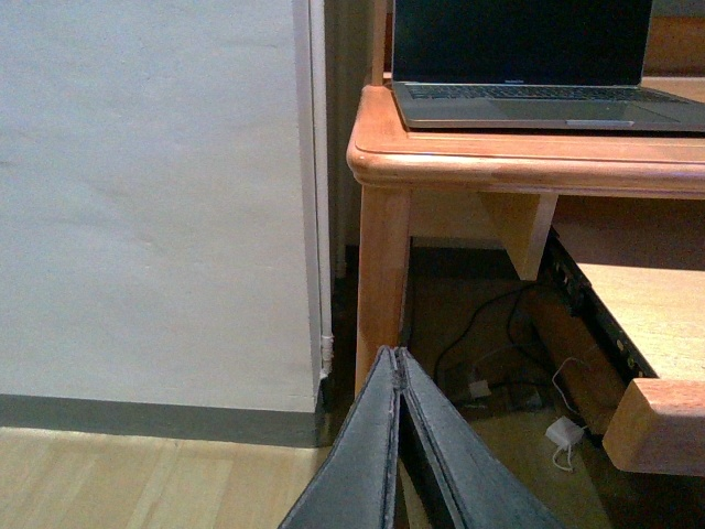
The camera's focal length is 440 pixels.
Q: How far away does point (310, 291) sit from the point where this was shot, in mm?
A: Depth: 764 mm.
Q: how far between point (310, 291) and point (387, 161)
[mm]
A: Looks like 482 mm.
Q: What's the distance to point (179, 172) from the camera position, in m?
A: Maybe 0.639 m.
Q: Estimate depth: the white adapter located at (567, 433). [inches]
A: The depth is 37.6 in.
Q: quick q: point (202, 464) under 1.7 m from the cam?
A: Yes
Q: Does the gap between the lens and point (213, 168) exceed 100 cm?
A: No
